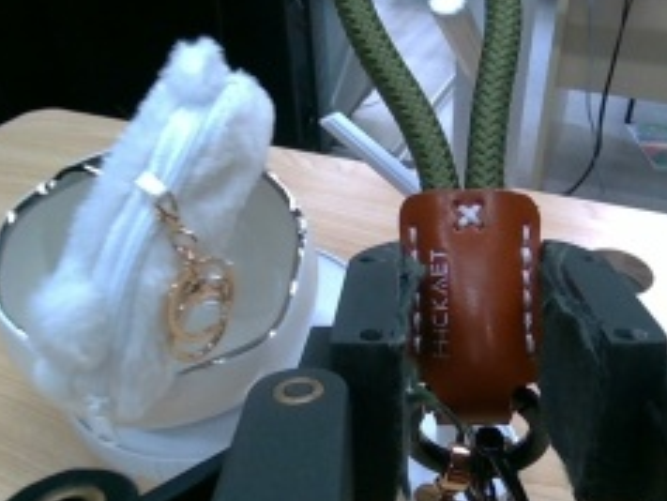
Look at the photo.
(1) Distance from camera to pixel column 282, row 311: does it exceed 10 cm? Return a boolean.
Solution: True
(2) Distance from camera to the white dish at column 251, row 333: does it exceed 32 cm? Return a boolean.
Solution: False
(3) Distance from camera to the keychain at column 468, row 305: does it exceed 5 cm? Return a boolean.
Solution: True
